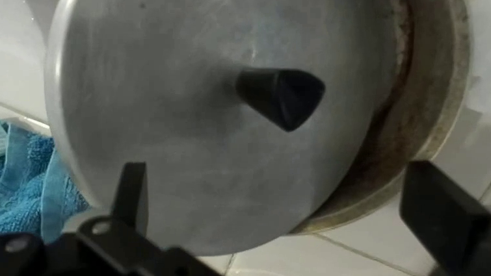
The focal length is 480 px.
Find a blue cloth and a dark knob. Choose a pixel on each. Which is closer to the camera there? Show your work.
Blue cloth: pixel (10, 195), depth ≈ 30.5 cm
Dark knob: pixel (281, 93), depth ≈ 16.7 cm
Depths: 16.7 < 30.5
Answer: dark knob
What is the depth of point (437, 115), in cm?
20.1
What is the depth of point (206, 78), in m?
0.19
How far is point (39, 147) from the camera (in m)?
0.30
